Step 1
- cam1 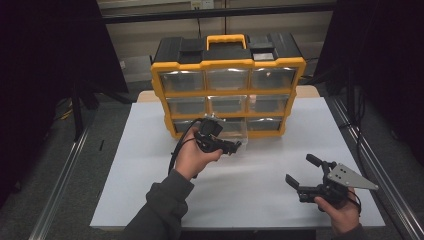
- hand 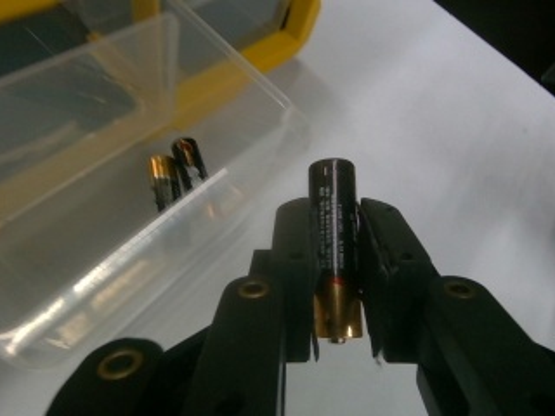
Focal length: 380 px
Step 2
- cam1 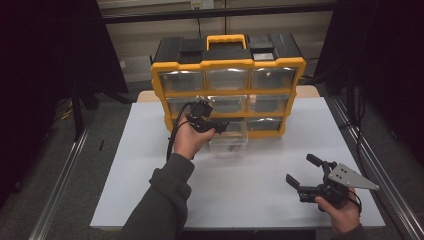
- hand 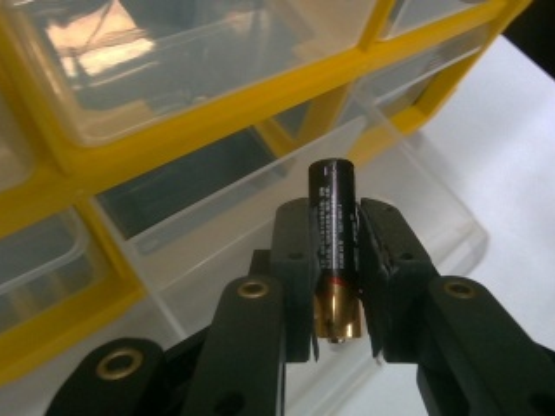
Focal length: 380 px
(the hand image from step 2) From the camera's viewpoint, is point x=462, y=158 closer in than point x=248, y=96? nope
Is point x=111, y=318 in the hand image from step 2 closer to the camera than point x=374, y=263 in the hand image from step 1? nope
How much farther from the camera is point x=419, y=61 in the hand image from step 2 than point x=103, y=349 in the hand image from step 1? 12.5 centimetres
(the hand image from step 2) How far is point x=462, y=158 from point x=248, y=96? 24.3 centimetres
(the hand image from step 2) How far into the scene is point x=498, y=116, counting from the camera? 34.4 centimetres
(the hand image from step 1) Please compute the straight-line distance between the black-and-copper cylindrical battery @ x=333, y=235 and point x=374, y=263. 1.7 centimetres
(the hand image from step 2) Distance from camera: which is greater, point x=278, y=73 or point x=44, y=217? point x=278, y=73
